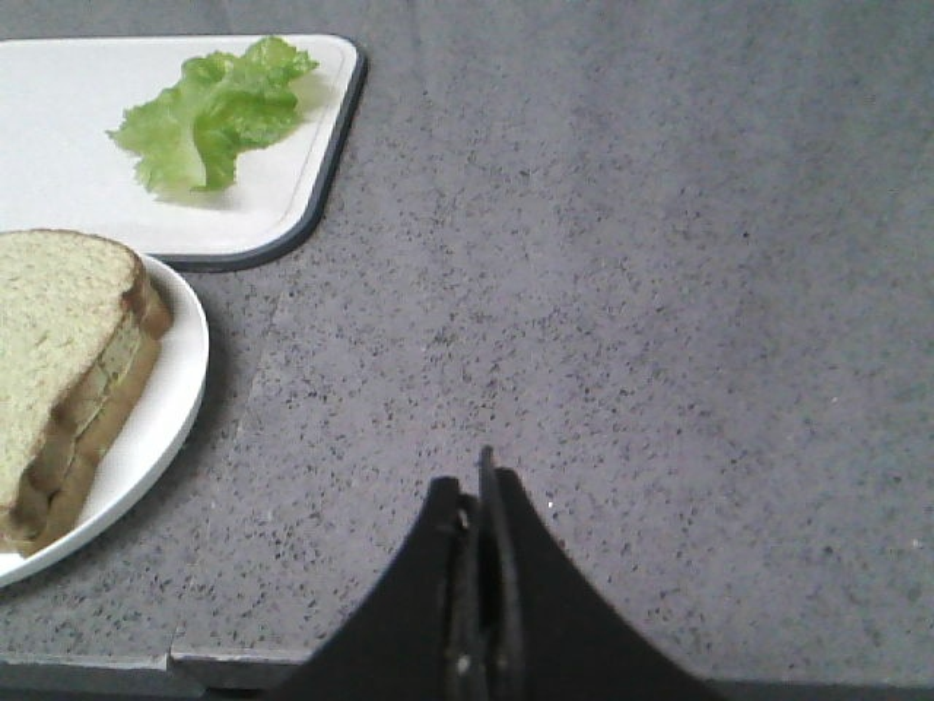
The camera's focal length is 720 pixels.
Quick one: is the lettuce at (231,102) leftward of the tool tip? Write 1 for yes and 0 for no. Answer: 1
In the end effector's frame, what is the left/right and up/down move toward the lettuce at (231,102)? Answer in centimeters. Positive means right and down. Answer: [-14.6, -4.8]
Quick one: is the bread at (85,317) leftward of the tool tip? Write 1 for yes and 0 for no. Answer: 1
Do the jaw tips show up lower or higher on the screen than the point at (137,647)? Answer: higher
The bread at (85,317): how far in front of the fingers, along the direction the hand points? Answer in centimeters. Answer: 18.9
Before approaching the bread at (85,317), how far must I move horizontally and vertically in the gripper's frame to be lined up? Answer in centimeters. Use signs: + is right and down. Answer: [-16.3, 3.0]
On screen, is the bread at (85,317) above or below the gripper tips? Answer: above
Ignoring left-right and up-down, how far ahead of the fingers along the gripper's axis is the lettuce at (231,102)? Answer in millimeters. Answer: 362
